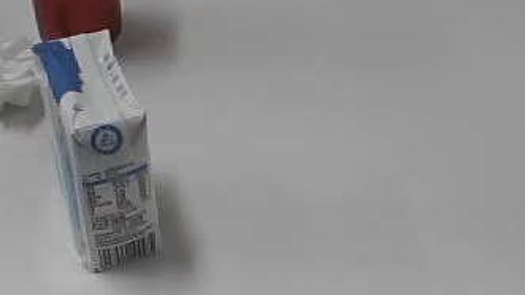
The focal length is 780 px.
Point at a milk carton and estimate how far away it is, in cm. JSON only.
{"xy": [100, 130], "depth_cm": 32.4}
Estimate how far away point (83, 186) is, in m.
0.345
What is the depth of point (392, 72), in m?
0.493
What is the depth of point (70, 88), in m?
0.335
